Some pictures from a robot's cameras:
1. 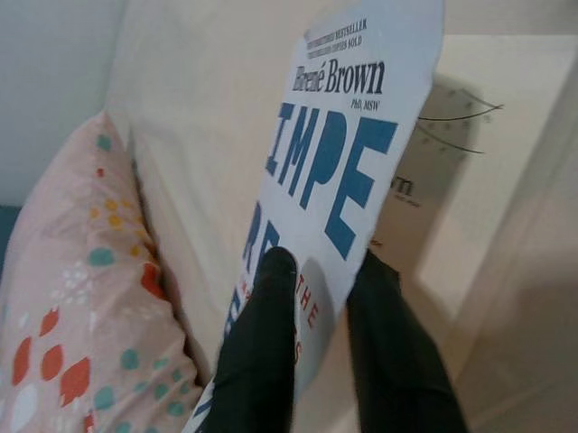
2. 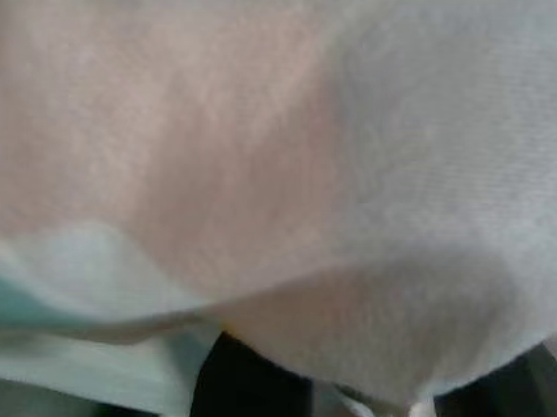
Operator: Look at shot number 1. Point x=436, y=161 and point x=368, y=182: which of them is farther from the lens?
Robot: Of the two, point x=436, y=161 and point x=368, y=182, the farther is point x=436, y=161.
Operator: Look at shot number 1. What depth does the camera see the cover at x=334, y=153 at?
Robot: The z-distance from the camera to the cover at x=334, y=153 is 11.6 cm.
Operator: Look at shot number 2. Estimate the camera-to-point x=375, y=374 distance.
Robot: The range from the camera to point x=375, y=374 is 6.3 cm.
